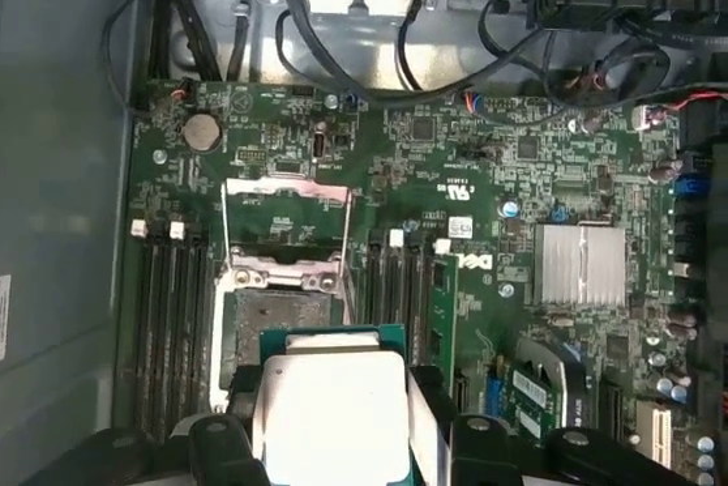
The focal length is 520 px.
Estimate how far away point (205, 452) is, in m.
0.097
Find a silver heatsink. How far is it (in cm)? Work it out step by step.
Position in the image: (581, 259)
Endpoints: (535, 265), (625, 265)
Apparent size = 625 − 535 = 90 px
Physical size ≈ 4.6 cm
Depth = focal length × physical size / apparent size = 520 × 4.6 / 90 = 26.6 cm
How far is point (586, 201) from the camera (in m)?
0.283
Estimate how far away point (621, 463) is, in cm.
9.7
